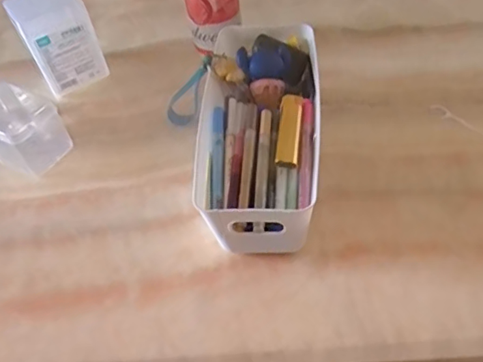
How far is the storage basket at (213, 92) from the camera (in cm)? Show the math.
Endpoints: (256, 27), (256, 253)
Actual span ≈ 22.8 cm
Apparent span = 253 − 27 = 226 px
Focal length ≈ 510 px
Depth = focal length × actual span ÷ apparent span = 510 × 22.8 ÷ 226 = 51.5 cm
